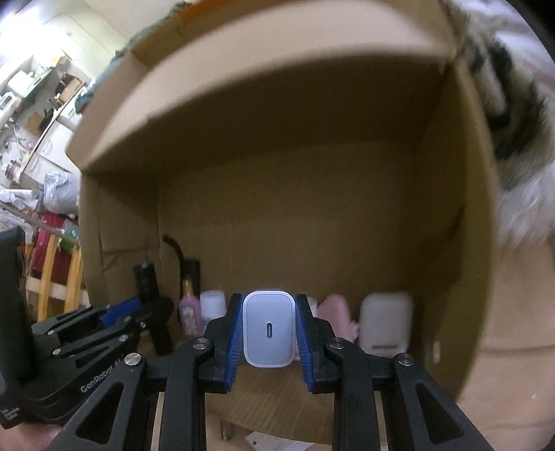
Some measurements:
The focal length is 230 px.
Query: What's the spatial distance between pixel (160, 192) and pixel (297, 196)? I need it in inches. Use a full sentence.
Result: The real-world distance between pixel (160, 192) and pixel (297, 196) is approximately 6.6 in.
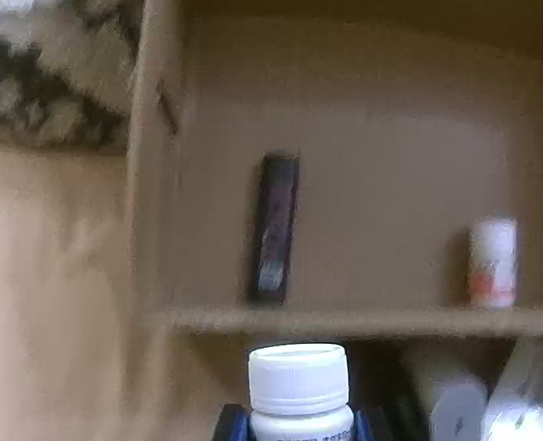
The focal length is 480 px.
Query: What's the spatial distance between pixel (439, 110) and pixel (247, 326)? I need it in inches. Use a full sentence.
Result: The real-world distance between pixel (439, 110) and pixel (247, 326) is approximately 7.7 in.
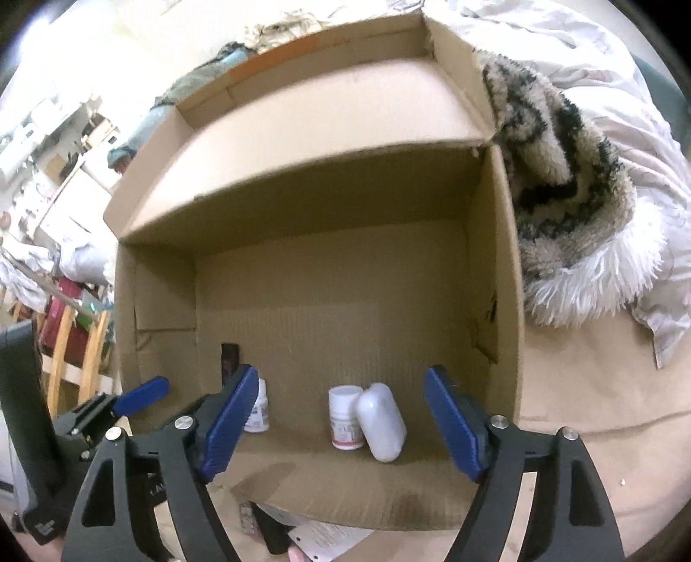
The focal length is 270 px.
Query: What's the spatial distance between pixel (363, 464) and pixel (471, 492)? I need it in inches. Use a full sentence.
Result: The real-world distance between pixel (363, 464) and pixel (471, 492) is approximately 3.1 in.
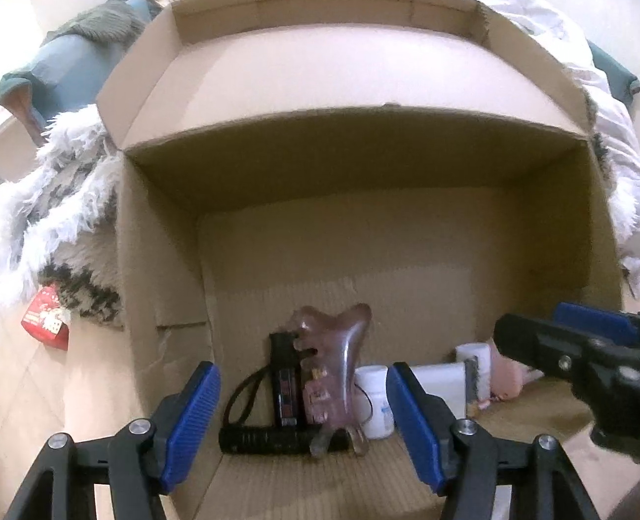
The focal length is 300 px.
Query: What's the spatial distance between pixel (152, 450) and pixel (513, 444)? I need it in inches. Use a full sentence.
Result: The real-world distance between pixel (152, 450) and pixel (513, 444) is approximately 4.0 in.
